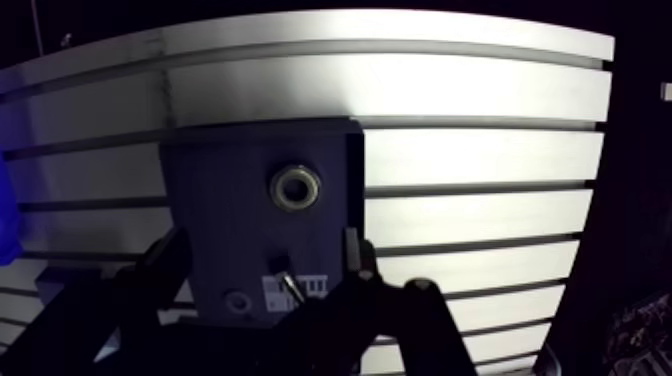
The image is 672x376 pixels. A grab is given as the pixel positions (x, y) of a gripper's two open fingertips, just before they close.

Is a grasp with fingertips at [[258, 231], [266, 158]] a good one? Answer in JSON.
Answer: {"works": false, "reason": "slips"}

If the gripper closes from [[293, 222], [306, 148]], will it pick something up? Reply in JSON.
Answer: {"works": true}

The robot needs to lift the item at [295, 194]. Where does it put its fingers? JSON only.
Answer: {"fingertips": [[255, 179], [338, 193]]}

